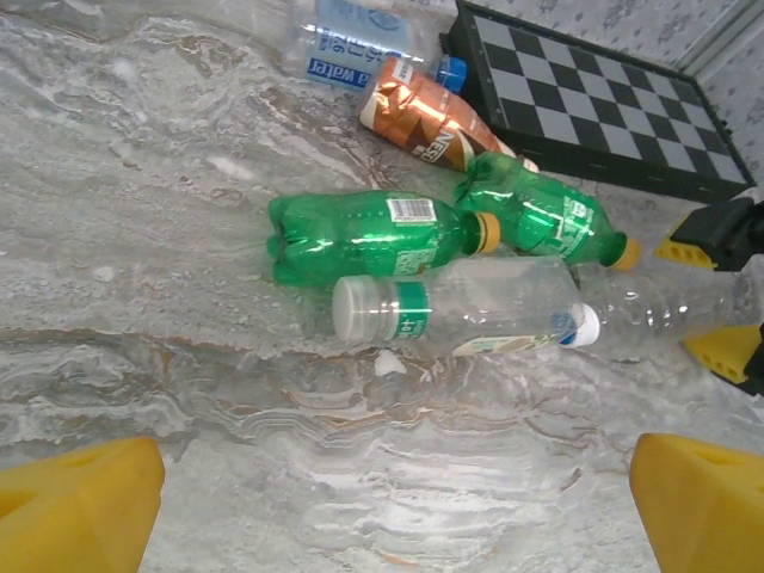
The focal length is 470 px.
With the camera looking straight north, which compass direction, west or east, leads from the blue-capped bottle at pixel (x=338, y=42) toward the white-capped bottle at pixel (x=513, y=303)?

East

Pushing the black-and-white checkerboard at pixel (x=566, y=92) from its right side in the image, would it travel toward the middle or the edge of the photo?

The middle

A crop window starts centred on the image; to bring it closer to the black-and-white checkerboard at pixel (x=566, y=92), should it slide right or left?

Right

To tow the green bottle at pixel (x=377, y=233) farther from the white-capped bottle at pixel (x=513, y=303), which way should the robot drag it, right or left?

Left

